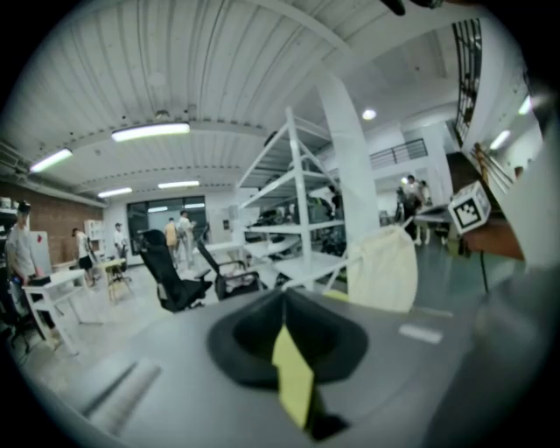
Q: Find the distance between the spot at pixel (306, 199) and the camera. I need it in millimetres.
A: 1157
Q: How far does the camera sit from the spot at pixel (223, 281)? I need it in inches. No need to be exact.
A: 40
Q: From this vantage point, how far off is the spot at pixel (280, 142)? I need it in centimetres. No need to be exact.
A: 117
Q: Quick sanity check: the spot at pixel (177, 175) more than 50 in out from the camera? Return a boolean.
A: true
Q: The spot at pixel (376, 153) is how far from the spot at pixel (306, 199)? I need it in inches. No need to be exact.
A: 274
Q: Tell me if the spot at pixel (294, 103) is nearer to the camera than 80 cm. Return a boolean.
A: false
